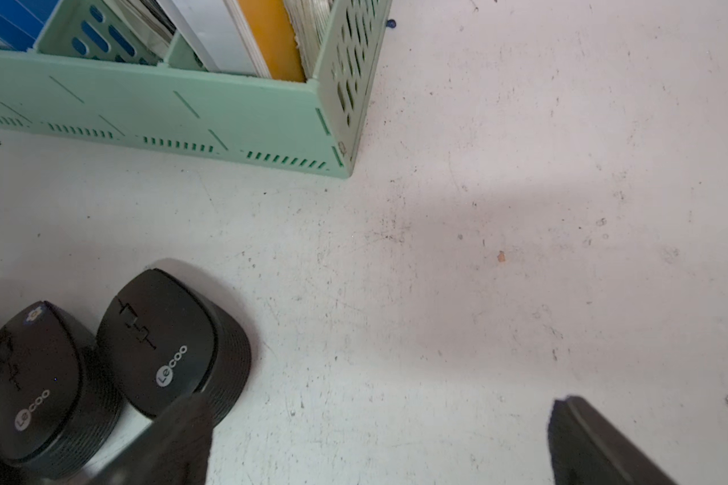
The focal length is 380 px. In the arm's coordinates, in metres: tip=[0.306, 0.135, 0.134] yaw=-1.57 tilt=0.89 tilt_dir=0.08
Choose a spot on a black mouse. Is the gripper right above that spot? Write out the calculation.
Black mouse: at (172, 343)
Spot straight below the gripper: (409, 402)
Error right in the picture ≈ -0.125 m
Error up in the picture ≈ 0.025 m
Picture right, in the arm's axes = (cos(yaw), sin(yaw)) = (cos(-1.57), sin(-1.57)) = (0.001, -1.000)
Picture up, in the arm's axes = (-sin(yaw), cos(yaw)) = (1.000, 0.001)
Move = error right × picture right + error up × picture up = -0.125 × (0.001, -1.000) + 0.025 × (1.000, 0.001) = (0.025, 0.125) m
Target = tip + move = (0.306, 0.135) + (0.025, 0.125) = (0.331, 0.260) m
Length of the move = √(0.025² + 0.125²) = 0.127 m
Lined up (within 0.02 m)? 0.127 ≥ 0.02, so no
